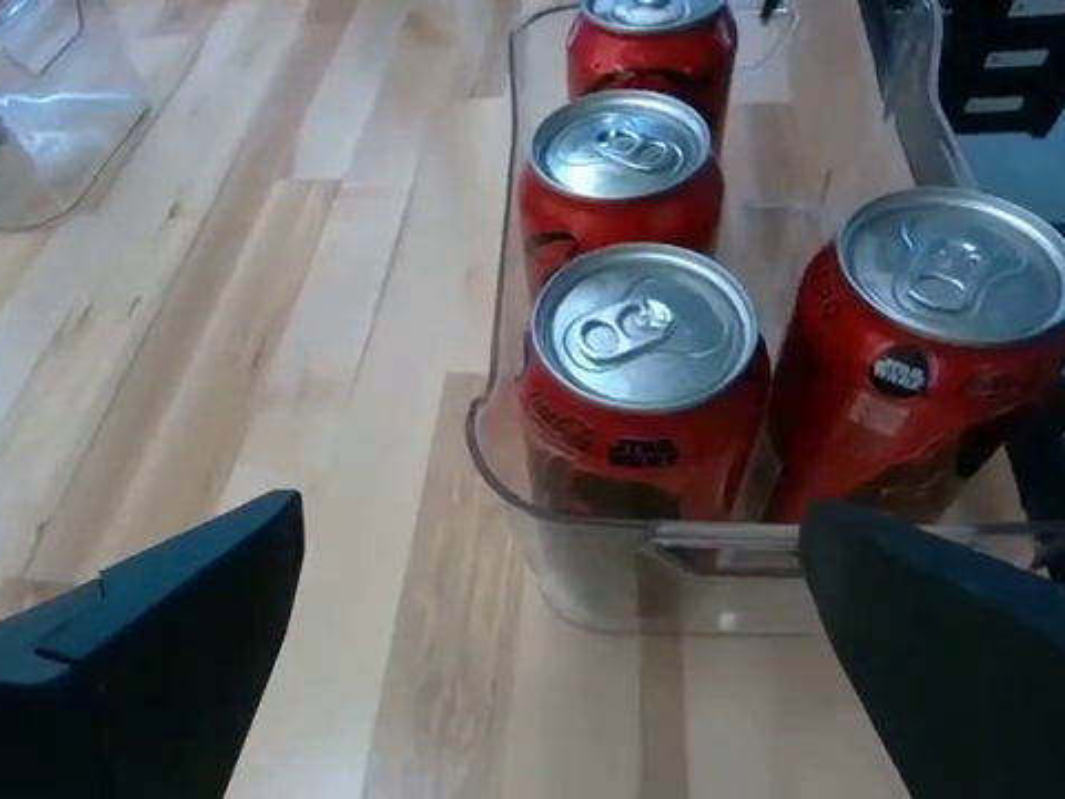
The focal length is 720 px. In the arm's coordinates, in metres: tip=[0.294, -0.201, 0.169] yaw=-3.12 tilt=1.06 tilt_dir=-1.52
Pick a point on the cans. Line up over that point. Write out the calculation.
Cans: at (644, 422)
Going straight down, the gripper lands at: (551, 792)
Error right in the picture ~ 0.024 m
Error up in the picture ~ 0.047 m
Picture right, in the arm's axes = (cos(yaw), sin(yaw)) = (cos(-3.12), sin(-3.12)) = (-1.000, -0.022)
Picture up, in the arm's axes = (-sin(yaw), cos(yaw)) = (0.022, -1.000)
Move = error right * picture right + error up * picture up = 0.024 * (-1.000, -0.022) + 0.047 * (0.022, -1.000) = (-0.023, -0.048) m
New position = tip + move = (0.294, -0.201) + (-0.023, -0.048) = (0.271, -0.249) m
Length of the move = sqrt((-0.023)**2 + (-0.048)**2) = 0.053 m
Lined up before the move (within 0.02 m)? 0.053 >= 0.02, so no
